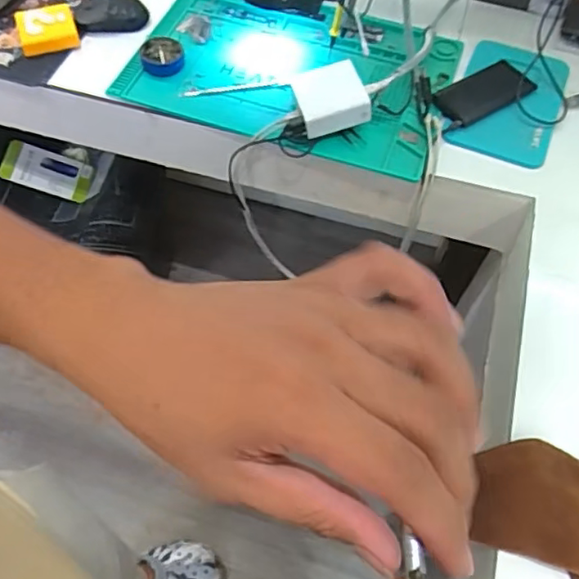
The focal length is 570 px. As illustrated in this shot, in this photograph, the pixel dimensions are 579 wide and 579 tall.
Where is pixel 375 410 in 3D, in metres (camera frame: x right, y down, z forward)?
(0.028, 0.040, 0.190)

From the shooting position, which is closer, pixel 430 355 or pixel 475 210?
pixel 430 355

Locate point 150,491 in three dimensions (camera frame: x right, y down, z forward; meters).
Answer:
(-0.312, 0.454, 1.279)

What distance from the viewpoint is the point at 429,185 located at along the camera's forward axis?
734 millimetres

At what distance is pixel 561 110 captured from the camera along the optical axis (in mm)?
768

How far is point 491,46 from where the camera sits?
2.807 feet

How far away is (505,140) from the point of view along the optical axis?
0.762 m

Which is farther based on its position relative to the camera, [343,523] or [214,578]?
[214,578]

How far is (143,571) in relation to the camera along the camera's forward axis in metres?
1.116

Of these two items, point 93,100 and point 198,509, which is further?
point 198,509

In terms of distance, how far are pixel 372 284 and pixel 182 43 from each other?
721 millimetres

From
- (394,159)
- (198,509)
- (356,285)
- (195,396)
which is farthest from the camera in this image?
(198,509)

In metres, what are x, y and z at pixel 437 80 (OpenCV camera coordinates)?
(0.207, -0.291, 0.812)

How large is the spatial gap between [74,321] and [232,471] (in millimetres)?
85

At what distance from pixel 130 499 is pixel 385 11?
1098 millimetres

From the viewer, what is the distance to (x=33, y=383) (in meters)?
1.359

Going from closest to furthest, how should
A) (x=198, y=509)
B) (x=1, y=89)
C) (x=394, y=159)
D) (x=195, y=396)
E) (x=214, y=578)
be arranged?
(x=195, y=396) → (x=394, y=159) → (x=1, y=89) → (x=214, y=578) → (x=198, y=509)

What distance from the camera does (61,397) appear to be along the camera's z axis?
135.4cm

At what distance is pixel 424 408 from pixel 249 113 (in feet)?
2.154

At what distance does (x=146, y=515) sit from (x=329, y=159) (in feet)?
2.968

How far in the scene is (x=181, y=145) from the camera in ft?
2.751

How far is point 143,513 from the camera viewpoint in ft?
4.095

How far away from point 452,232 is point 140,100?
1.517 feet
